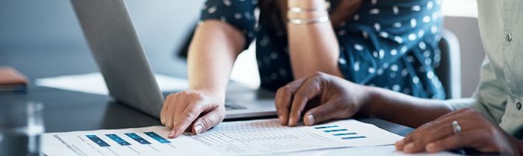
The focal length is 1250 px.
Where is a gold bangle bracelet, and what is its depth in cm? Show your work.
Position in the image: (308, 20)
Edge pixels: (289, 22), (329, 19)
Span in pixels = sqrt((329 - 289)^2 + (22 - 19)^2) = 40 px
Actual span ≈ 6.5 cm
Depth = focal length * actual span / span in pixels = 1250 * 6.5 / 40 = 203.1 cm
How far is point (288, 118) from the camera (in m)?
1.75
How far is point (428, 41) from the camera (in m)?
2.11
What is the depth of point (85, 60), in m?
2.42
